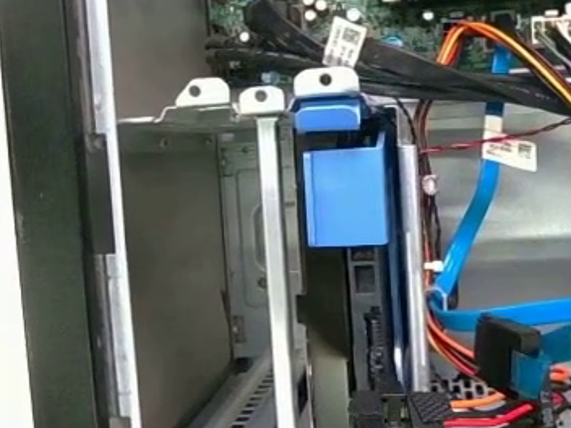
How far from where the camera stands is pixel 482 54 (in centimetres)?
29.2

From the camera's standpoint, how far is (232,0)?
0.32 meters

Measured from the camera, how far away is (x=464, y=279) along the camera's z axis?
32.7cm

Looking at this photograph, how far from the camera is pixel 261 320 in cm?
34.5

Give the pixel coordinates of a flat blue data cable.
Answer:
[553, 321]

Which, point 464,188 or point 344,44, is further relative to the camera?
point 464,188

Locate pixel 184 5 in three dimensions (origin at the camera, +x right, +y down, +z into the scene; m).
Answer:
(-0.044, -0.092, 0.284)

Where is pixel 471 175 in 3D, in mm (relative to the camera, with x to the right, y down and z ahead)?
(95, -19, 321)

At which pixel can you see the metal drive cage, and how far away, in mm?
(276,266), 184 mm

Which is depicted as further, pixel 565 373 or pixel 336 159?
pixel 565 373

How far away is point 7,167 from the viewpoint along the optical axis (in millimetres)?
177

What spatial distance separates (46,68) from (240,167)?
0.17 metres

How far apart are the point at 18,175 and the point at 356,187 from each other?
8.8 centimetres

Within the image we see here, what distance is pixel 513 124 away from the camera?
26.2 centimetres

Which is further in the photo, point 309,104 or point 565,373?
point 565,373

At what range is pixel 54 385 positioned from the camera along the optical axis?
18.0 cm

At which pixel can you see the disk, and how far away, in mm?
[346,175], 173 mm

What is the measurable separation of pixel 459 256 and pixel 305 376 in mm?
99

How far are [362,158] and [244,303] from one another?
189 mm

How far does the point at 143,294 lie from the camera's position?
0.774 ft
